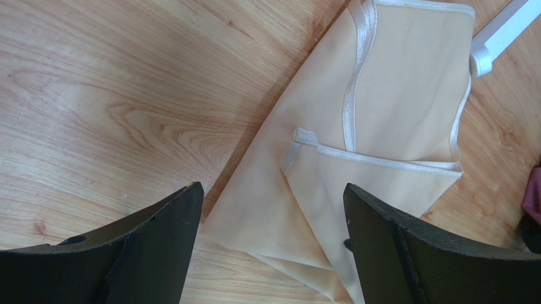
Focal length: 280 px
> How much lateral travel brings the tool tip in line with the fabric at (369, 107)?
Options: 4 inches to the right | 4 inches to the left
4 inches to the right
> Ignoring left-right and up-down, how far ahead of the fingers along the gripper's axis is the fabric at (369, 107)?
Options: 3 inches | 5 inches | 2 inches
5 inches
